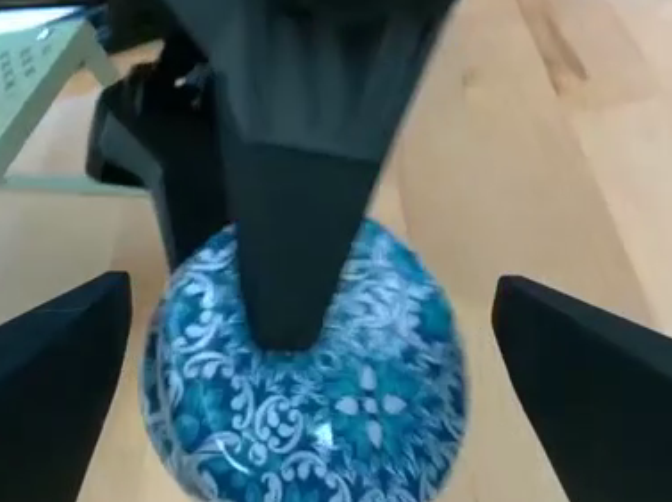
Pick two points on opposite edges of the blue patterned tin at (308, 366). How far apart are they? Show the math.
Physical size ≈ 6.1 cm
Edges: (141, 366), (464, 366)
Size in pixels = 464 − 141 = 323 px
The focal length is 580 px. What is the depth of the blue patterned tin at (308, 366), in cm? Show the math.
Distance = focal length × physical size / size in pixels = 580 × 6.1 / 323 = 11.0 cm
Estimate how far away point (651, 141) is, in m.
0.287
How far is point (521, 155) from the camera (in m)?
0.311
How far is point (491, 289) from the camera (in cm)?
27.3
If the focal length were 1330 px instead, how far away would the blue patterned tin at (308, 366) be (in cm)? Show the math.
Distance = focal length × physical size / size in pixels = 1330 × 6.1 / 323 = 25.1 cm
